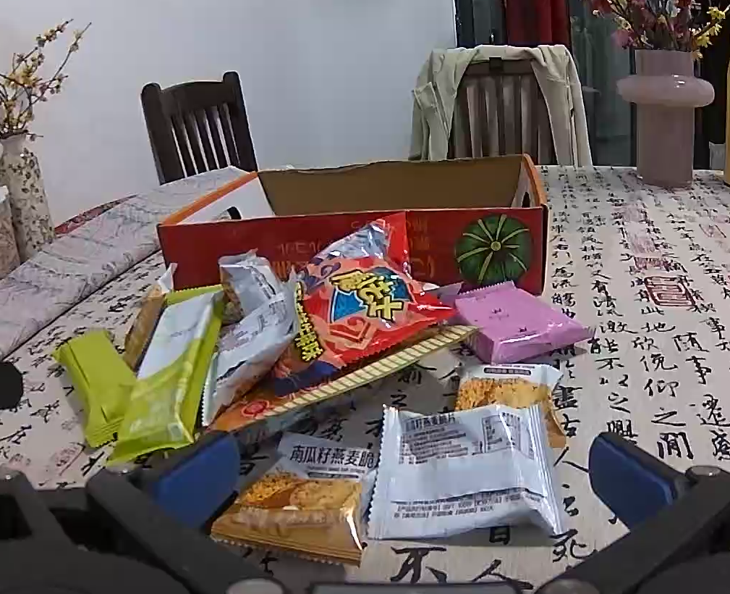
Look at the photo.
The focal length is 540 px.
Question: How much distance separates the camera from pixel (192,135)?
Answer: About 124.8 cm.

Question: How much farther from the camera is pixel (137,24) than pixel (184,367)?
Answer: About 76.4 cm.

Question: What's the depth of pixel (336,264) in this frame?
Answer: About 32.5 cm.

Question: Quick check: how far is pixel (137,24) from pixel (336,264)?
Answer: About 106.8 cm.

Question: Camera-wise, pixel (432,542) or pixel (655,46), which is closer?
Answer: Pixel (432,542).

Question: What distance separates pixel (100,321) from the camera?
Answer: About 45.7 cm.

